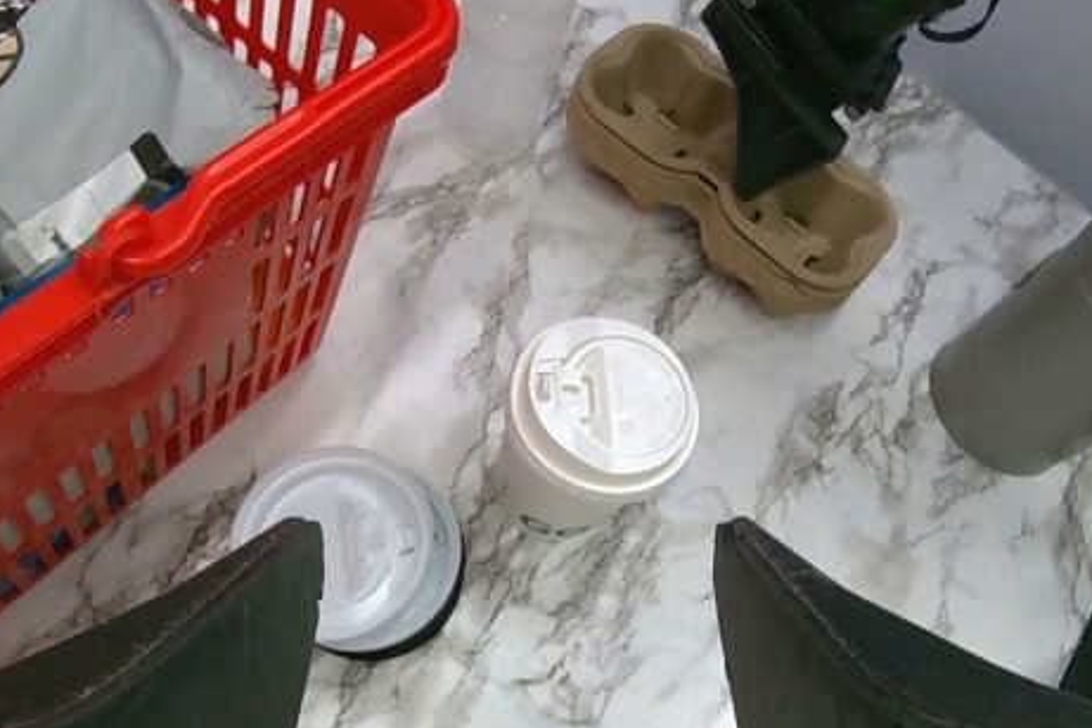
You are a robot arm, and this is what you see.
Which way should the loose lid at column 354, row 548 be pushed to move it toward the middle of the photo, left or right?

Right.

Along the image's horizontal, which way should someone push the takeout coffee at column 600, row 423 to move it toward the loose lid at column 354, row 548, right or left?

Left.

